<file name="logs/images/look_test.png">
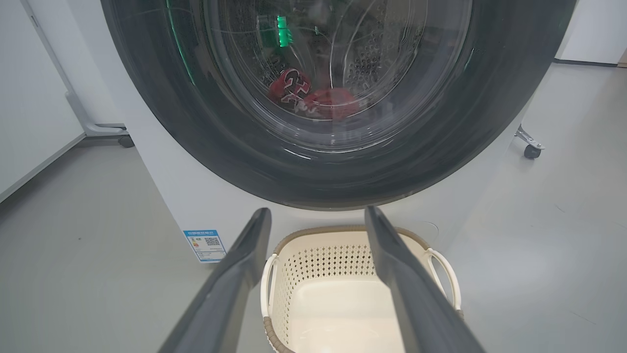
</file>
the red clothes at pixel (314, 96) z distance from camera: 389 mm
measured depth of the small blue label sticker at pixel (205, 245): 458 mm
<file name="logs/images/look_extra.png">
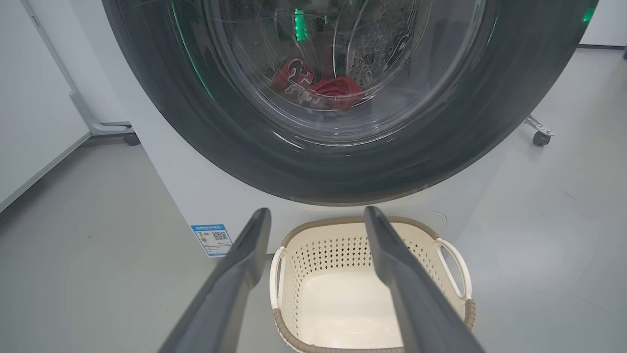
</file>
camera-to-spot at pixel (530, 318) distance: 409 mm
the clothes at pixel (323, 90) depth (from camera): 385 mm
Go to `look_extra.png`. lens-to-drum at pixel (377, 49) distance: 341 mm
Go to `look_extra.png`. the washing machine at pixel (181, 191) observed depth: 380 mm
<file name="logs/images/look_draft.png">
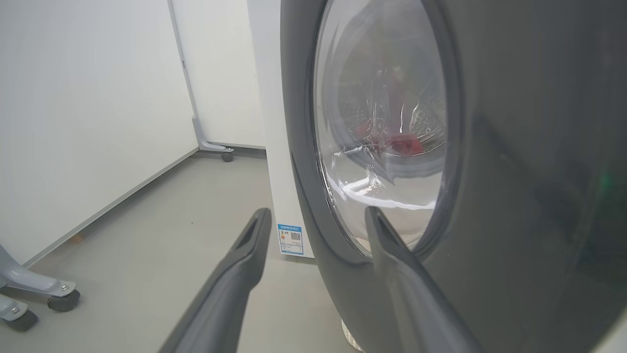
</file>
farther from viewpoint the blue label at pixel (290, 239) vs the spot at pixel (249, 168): the spot at pixel (249, 168)
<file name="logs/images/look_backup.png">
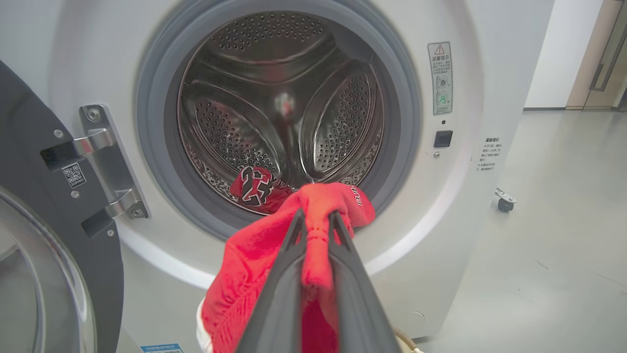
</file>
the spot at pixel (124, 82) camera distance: 222 mm
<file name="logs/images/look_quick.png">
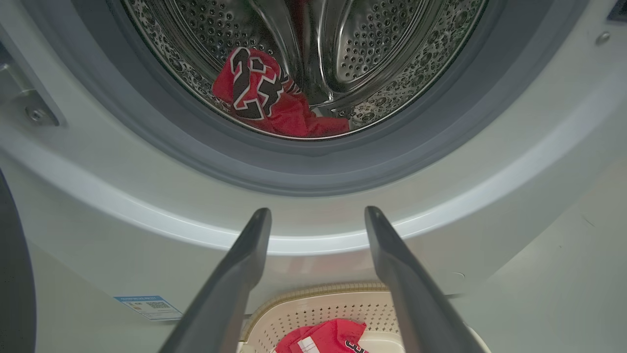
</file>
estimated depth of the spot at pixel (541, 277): 457 mm
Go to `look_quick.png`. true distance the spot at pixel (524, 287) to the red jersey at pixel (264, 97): 577 mm
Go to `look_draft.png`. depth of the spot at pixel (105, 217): 833 mm
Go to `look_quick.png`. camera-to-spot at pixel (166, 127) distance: 164 mm
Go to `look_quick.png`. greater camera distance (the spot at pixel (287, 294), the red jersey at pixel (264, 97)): the spot at pixel (287, 294)
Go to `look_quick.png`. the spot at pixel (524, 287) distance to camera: 441 mm
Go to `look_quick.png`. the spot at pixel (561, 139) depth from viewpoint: 186 mm
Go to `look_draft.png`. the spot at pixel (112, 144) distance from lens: 803 mm
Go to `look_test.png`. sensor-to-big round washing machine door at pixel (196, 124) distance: 278 mm
